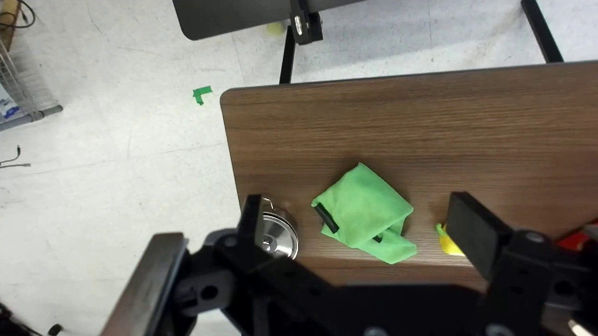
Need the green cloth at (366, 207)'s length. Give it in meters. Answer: 0.153
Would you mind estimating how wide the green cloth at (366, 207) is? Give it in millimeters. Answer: 102
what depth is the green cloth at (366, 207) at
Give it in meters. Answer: 0.460
